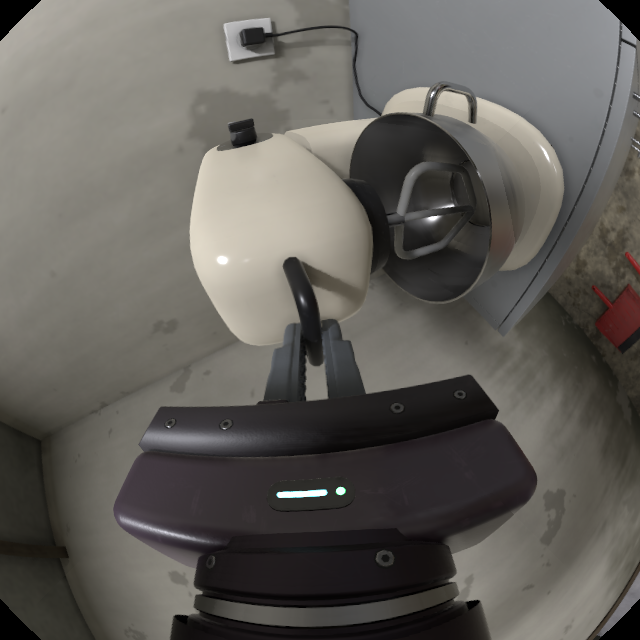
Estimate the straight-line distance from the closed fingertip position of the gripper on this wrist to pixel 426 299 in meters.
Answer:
0.16

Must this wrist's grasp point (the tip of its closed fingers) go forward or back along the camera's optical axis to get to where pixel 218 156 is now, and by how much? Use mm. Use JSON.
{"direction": "forward", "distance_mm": 52}

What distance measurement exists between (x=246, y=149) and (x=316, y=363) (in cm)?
22.1

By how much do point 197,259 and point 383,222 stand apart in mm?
132

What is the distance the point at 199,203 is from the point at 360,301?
14.1 cm

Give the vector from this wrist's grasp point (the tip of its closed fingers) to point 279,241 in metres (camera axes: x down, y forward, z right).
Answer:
(-0.052, -0.030, -0.018)

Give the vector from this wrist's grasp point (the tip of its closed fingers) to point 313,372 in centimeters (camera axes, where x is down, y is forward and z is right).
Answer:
(14.7, 58.8, -1.5)

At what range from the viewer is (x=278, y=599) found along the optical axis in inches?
0.86

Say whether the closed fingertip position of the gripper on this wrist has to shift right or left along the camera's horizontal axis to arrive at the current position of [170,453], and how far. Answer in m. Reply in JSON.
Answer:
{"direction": "left", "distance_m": 0.039}

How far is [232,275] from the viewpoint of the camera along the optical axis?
135mm

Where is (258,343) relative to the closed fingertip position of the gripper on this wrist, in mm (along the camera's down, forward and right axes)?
(9, 30, -43)

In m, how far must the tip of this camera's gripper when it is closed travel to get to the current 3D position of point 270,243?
0.06

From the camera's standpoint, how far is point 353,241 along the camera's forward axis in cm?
14.6

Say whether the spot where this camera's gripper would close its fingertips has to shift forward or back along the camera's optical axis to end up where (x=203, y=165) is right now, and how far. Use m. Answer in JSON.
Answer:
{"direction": "forward", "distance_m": 0.052}

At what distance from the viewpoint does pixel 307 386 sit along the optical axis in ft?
2.38

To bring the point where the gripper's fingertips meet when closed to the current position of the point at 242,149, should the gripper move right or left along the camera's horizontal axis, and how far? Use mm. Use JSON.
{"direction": "left", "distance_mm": 76}

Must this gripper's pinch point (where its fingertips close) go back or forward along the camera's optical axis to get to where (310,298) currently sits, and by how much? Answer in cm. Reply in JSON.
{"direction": "back", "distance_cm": 4.0}

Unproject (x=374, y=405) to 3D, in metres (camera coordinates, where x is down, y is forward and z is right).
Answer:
(0.025, 0.070, 0.016)

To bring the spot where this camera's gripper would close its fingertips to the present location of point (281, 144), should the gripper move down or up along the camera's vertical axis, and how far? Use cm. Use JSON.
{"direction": "up", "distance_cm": 18.7}

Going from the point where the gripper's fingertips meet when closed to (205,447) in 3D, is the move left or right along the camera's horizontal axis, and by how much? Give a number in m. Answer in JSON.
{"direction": "left", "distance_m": 0.028}
